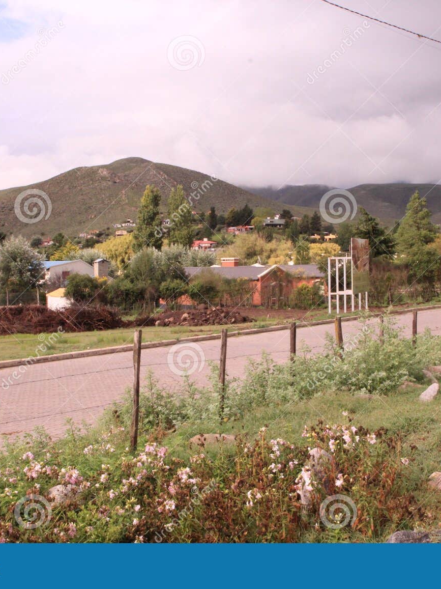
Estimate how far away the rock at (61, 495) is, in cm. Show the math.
Edges: (48, 492), (79, 491)
Physical span: about 25.1 cm
Apparent span = sqrt((79 - 48)^2 + (492 - 491)^2) = 31 px
Focal length: about 580 px
Depth = focal length * physical span / apparent span = 580 * 25.1 / 31 = 469.6 cm
